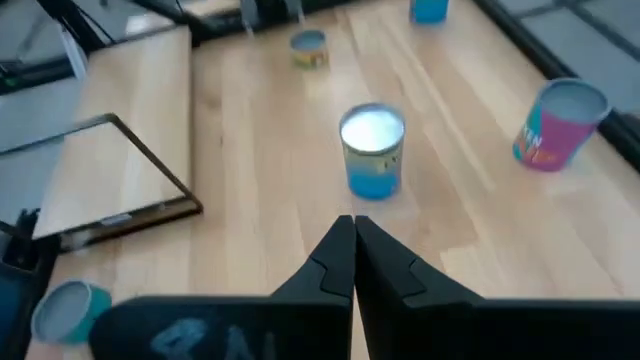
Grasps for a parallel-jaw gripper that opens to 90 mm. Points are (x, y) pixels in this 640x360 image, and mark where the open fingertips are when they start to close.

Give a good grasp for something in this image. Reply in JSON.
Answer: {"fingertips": [[519, 107], [603, 137]]}

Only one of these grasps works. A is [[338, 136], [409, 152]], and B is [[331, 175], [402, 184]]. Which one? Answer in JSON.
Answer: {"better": "A", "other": "slips"}

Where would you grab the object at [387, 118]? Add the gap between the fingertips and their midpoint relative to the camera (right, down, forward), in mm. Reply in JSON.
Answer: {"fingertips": [[333, 148], [413, 142]], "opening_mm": 87, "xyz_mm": [59, -35, 356]}

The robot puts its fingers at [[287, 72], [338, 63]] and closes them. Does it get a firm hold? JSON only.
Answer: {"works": false, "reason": "slips"}

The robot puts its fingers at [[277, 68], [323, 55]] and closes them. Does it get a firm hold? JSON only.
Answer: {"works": false, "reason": "finger_hits_object"}

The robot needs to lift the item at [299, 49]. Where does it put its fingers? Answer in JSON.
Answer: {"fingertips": [[287, 58], [332, 47]]}

